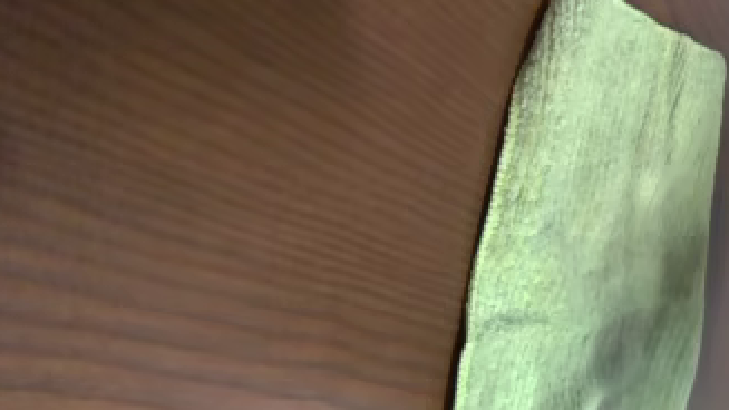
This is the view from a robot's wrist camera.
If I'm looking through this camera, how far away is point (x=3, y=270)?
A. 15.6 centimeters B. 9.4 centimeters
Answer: A
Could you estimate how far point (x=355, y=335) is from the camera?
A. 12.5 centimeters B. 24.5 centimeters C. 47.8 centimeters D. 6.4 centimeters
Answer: B
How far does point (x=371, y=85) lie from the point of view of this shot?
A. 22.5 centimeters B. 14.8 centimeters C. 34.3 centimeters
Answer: A
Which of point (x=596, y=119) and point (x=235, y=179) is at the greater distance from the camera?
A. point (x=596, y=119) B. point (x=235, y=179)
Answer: A
